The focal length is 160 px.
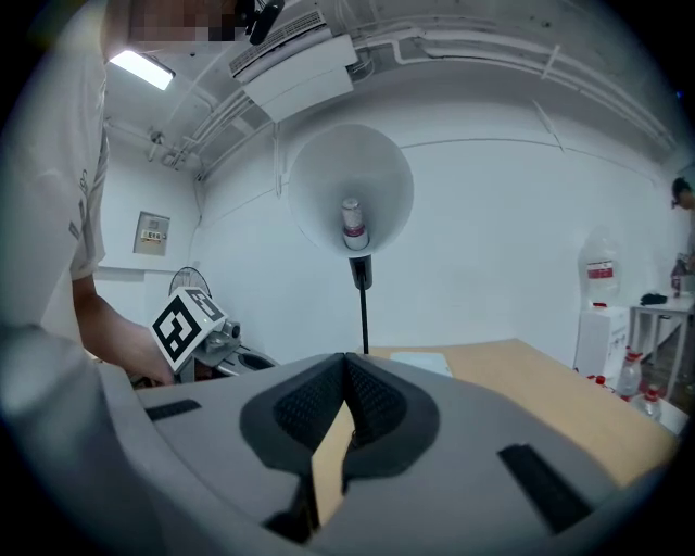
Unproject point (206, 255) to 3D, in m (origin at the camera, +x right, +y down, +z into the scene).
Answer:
(-1.949, -0.262, 1.860)

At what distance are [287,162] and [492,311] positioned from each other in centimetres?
213.5

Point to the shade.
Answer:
(351, 191)

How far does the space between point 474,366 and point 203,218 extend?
3.366 meters

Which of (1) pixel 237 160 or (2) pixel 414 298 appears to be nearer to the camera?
(2) pixel 414 298

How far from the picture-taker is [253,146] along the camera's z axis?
165.1 cm

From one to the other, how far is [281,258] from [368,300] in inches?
31.82

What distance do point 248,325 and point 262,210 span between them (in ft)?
3.818

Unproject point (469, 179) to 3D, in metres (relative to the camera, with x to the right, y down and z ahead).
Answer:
(0.808, -0.629, 0.847)

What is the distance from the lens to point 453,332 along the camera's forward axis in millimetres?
863

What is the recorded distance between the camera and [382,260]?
1039 millimetres

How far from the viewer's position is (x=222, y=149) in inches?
65.35

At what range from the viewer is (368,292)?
105.9 centimetres

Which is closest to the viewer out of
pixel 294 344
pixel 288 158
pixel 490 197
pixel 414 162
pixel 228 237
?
pixel 490 197

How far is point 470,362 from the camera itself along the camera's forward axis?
2.022 ft

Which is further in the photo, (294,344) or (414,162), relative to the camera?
(294,344)

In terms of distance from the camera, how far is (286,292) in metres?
1.303

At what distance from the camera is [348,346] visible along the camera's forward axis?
3.584 feet
